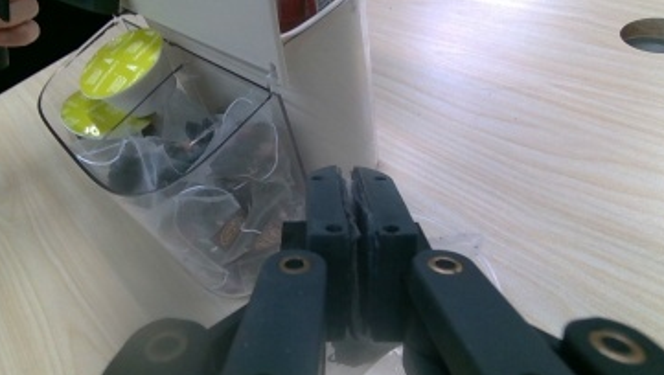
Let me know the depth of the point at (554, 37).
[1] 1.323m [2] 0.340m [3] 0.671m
2
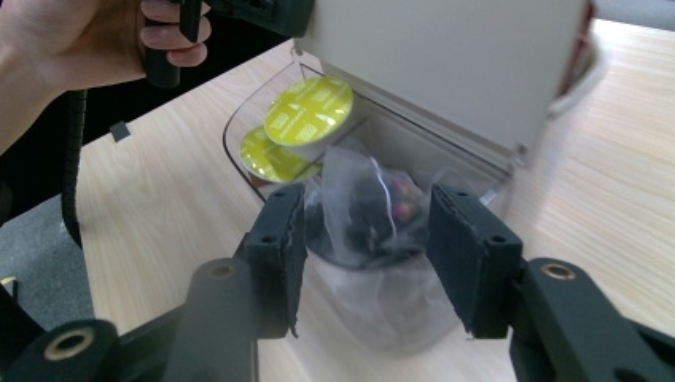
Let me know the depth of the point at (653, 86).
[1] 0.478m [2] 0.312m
2
